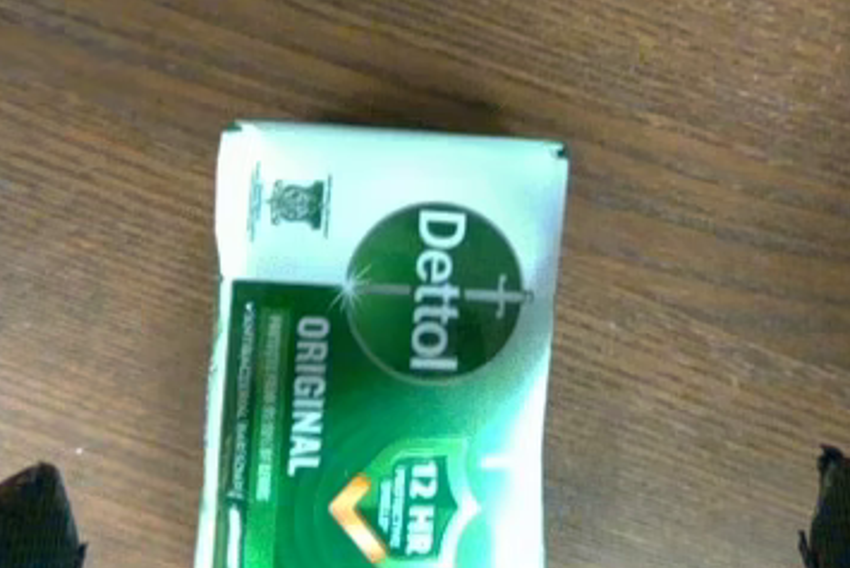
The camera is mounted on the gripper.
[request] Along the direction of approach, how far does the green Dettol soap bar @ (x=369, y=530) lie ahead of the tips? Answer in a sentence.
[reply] In the pointing direction, the distance still to close between the jaws and the green Dettol soap bar @ (x=369, y=530) is 1.3 cm.
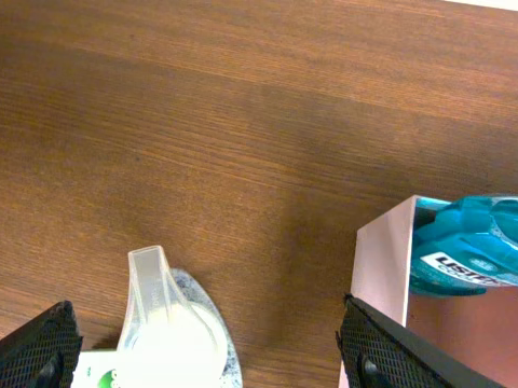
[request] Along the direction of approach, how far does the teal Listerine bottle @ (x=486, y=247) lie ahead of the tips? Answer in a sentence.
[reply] In the pointing direction, the distance still to close between the jaws and the teal Listerine bottle @ (x=486, y=247) is 6.4 cm.
